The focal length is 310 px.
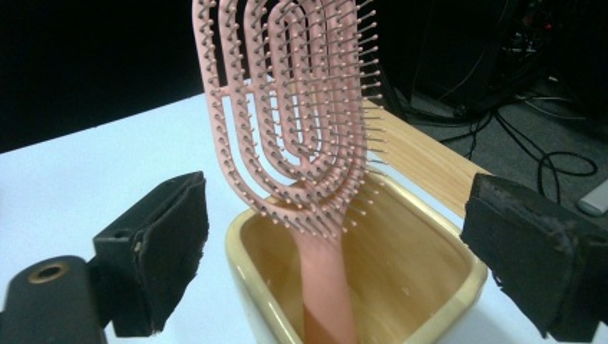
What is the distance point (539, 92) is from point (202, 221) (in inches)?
81.80

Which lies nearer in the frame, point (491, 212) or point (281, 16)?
point (491, 212)

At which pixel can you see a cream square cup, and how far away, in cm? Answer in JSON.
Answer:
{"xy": [402, 280], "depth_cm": 17.3}

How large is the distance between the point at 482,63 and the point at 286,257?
144.3cm

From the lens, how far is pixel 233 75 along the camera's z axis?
12.5 centimetres

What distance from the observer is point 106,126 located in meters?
0.397

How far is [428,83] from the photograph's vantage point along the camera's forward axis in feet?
4.860

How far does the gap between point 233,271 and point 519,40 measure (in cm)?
178.1

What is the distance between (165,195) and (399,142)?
332mm

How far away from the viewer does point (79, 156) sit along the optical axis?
352 millimetres

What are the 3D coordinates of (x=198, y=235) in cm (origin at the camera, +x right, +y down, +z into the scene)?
(-2.8, 1.7, 8.4)

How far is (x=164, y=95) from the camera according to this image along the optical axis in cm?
54.4

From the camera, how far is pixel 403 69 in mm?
1413

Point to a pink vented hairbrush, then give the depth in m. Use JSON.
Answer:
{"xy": [294, 122], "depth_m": 0.134}

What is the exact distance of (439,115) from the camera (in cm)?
149.3

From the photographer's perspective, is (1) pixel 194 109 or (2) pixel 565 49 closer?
(1) pixel 194 109

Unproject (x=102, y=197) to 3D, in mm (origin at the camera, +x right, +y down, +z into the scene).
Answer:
(-197, 25, 303)

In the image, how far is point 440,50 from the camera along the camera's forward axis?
4.444 feet

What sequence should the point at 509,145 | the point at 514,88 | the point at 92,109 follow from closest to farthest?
1. the point at 92,109
2. the point at 509,145
3. the point at 514,88
